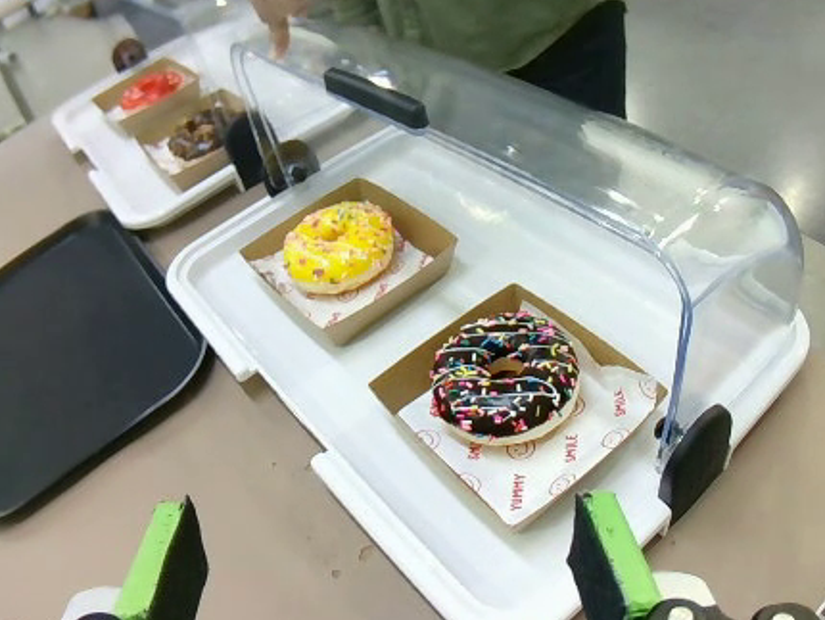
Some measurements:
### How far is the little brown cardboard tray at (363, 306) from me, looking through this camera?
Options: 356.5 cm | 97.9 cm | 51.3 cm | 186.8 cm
51.3 cm

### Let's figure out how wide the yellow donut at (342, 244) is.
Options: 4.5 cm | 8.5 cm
8.5 cm

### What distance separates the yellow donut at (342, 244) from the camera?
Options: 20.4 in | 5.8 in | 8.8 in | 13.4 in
20.4 in

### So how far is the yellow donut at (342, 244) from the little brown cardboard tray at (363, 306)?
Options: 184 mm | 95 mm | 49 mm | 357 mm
49 mm

